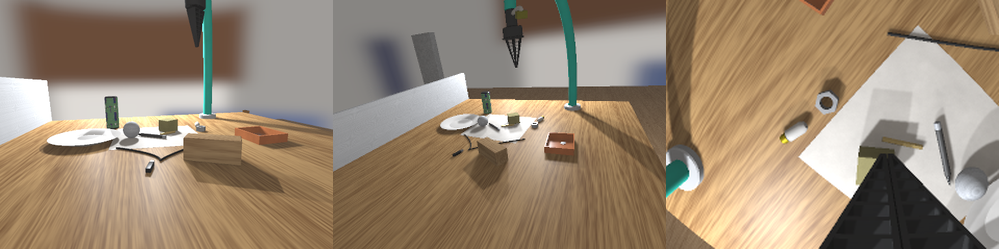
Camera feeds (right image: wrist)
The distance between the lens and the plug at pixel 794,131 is 475 millimetres.
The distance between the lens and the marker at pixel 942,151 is 458 millimetres.
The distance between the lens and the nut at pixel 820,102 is 462 millimetres.
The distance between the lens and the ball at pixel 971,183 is 425 millimetres.
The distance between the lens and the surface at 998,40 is 405 millimetres.
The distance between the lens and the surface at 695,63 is 489 millimetres.
